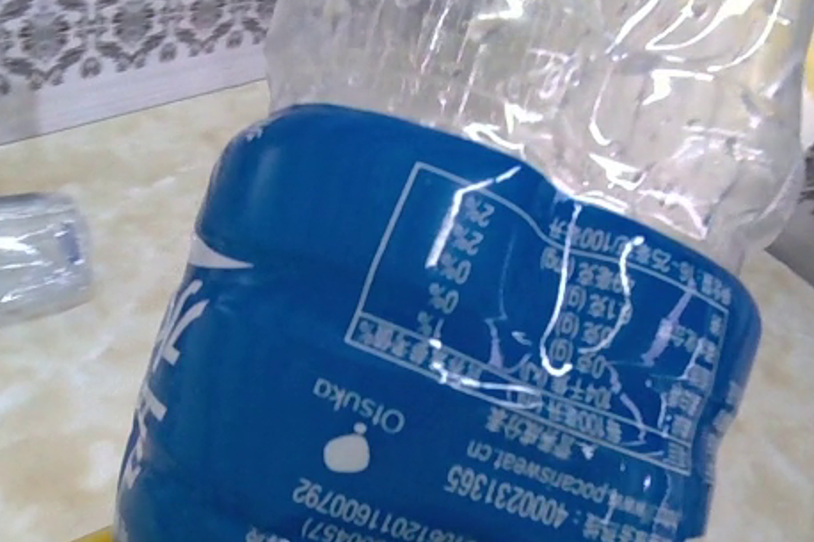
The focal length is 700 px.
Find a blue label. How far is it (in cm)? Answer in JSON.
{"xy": [443, 388], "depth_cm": 5.5}
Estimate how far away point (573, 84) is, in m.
0.066
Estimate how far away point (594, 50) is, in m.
0.066
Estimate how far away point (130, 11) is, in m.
0.438
